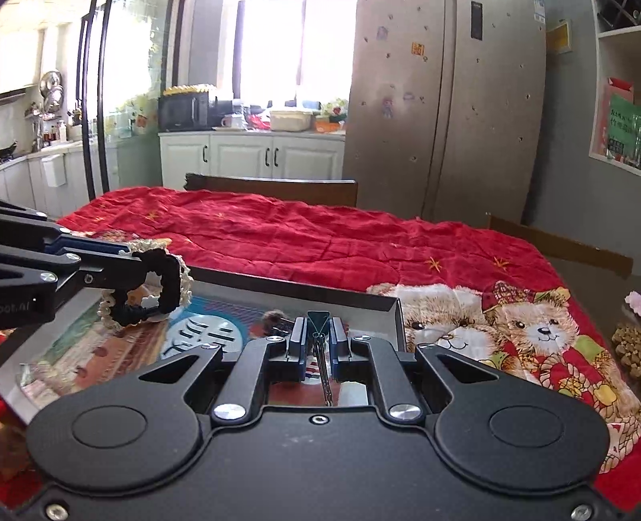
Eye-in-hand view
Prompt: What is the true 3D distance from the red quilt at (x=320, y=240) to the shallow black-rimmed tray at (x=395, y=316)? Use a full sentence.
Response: Going straight from the red quilt at (x=320, y=240) to the shallow black-rimmed tray at (x=395, y=316) covers 204 millimeters.

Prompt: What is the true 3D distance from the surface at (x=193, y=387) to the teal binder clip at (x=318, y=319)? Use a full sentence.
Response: Going straight from the surface at (x=193, y=387) to the teal binder clip at (x=318, y=319) covers 74 millimeters.

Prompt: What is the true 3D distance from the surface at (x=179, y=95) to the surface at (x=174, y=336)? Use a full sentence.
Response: Going straight from the surface at (x=179, y=95) to the surface at (x=174, y=336) covers 2046 millimeters.

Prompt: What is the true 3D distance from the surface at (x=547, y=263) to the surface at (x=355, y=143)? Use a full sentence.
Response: Going straight from the surface at (x=547, y=263) to the surface at (x=355, y=143) covers 1030 millimeters.

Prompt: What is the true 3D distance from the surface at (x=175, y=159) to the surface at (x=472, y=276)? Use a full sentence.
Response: Going straight from the surface at (x=175, y=159) to the surface at (x=472, y=276) covers 2081 millimeters.

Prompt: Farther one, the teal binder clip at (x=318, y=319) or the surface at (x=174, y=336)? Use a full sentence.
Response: Comparing the teal binder clip at (x=318, y=319) with the surface at (x=174, y=336), the object at greater depth is the surface at (x=174, y=336).

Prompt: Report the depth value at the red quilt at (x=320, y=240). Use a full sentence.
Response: The red quilt at (x=320, y=240) sits 430 millimeters from the camera.

